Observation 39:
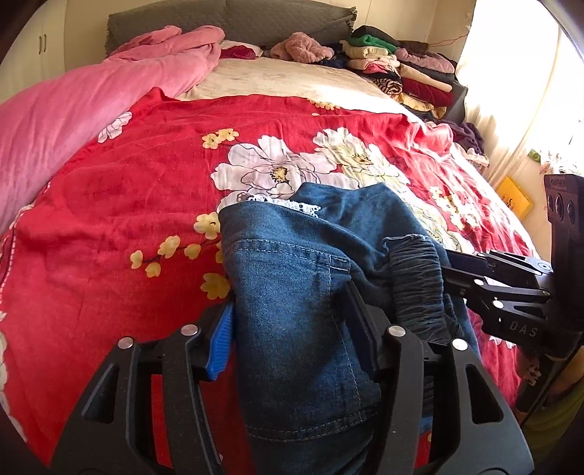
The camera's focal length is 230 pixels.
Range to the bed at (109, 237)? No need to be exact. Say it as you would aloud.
Sixteen centimetres.
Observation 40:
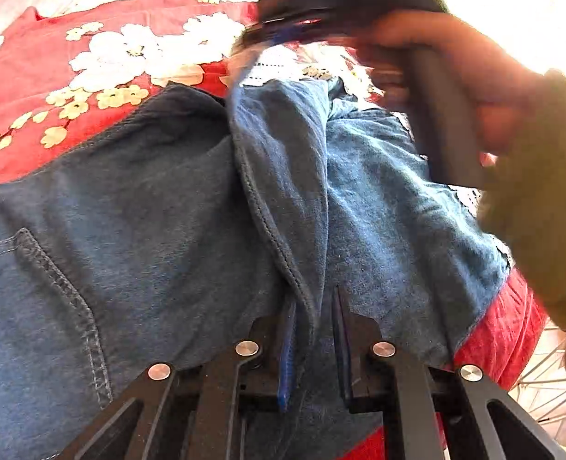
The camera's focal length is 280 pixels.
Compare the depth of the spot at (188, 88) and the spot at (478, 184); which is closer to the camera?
The spot at (478, 184).
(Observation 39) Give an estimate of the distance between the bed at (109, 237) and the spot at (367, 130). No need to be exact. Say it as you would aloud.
Forty-two centimetres.
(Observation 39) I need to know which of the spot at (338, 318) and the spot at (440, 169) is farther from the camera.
The spot at (440, 169).
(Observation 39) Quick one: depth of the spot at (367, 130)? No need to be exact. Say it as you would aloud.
Thirty-seven centimetres.
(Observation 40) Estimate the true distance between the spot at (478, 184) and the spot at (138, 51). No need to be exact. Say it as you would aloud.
Thirty-two centimetres.
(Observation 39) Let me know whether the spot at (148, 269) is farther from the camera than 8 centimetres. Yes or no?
Yes.
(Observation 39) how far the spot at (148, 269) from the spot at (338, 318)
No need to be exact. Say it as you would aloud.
Fifteen centimetres.
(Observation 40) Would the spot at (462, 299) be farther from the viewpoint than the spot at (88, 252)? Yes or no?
Yes.
